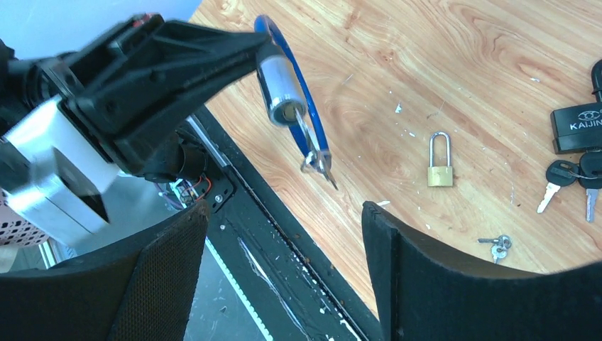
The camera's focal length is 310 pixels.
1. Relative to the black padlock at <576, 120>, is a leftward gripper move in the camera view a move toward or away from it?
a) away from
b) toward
a)
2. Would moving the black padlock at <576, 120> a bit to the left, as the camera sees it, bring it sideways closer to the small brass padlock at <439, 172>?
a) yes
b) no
a)
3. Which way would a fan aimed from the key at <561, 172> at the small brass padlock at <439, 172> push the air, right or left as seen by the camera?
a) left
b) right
a)
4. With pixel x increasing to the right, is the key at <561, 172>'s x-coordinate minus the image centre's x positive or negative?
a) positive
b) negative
a)
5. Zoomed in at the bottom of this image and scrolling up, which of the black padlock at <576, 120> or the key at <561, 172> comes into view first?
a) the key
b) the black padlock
a)
